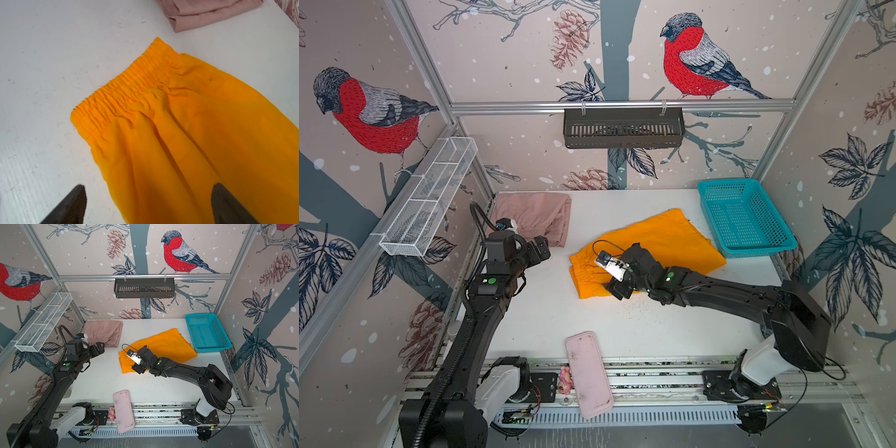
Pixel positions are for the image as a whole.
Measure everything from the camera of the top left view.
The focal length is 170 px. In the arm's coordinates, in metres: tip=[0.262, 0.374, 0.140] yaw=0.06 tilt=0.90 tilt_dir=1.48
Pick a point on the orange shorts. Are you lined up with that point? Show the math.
Orange shorts: pixel (233, 146)
Spot straight below the gripper: (132, 184)
Offset right in the image ≈ 0.140 m
Offset up in the image ≈ 0.043 m
Image right, in the arm's axes = (cos(yaw), sin(yaw)) = (cos(0.06), sin(0.06)) = (0.998, 0.060)
Image up, in the arm's axes = (-sin(yaw), cos(yaw)) = (-0.060, 0.998)
Move = offset right × image right + offset up × image up = 0.140 × (0.998, 0.060) + 0.043 × (-0.060, 0.998) = (0.137, 0.051) m
Goal = tip + move = (0.262, 0.374) + (0.137, 0.051) = (0.399, 0.425) m
Distance to move = √(0.137² + 0.051²) = 0.146 m
Lined up (within 0.02 m)? 0.146 ≥ 0.02, so no
